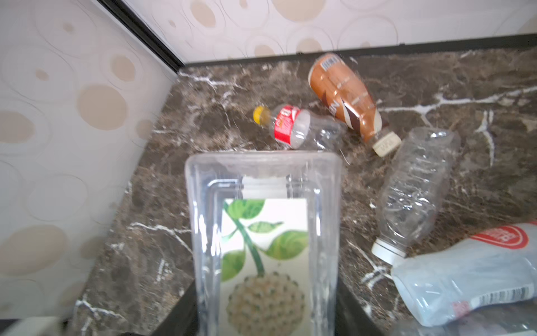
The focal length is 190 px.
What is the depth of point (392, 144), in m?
0.246
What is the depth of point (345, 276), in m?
0.249
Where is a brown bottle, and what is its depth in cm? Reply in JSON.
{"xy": [343, 96], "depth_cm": 26.8}
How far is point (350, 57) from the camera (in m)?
0.348
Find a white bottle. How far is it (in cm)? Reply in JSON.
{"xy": [465, 276], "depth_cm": 16.4}
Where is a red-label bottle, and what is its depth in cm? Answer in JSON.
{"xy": [290, 125], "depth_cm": 28.3}
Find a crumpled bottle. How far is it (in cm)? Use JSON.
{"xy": [415, 180], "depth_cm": 21.4}
